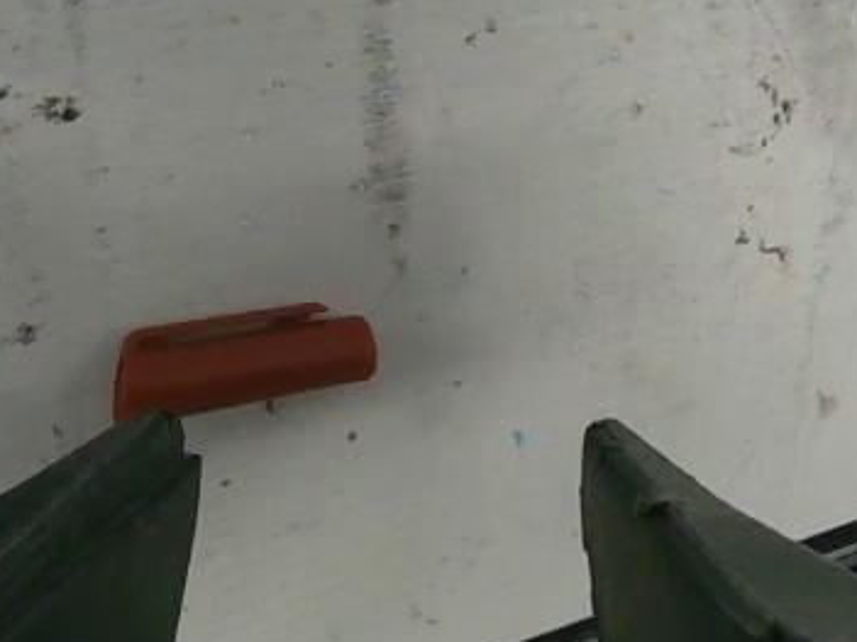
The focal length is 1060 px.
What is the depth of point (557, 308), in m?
0.196
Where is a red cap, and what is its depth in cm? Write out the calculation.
Position in the image: (225, 362)
Edge pixels: (115, 379), (371, 339)
Size in pixels = √((371 - 115)² + (379 - 339)²) = 259 px
True size ≈ 4.1 cm
Depth = focal length × true size / size in pixels = 1060 × 4.1 / 259 = 16.8 cm
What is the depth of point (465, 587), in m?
0.214
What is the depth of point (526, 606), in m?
0.223
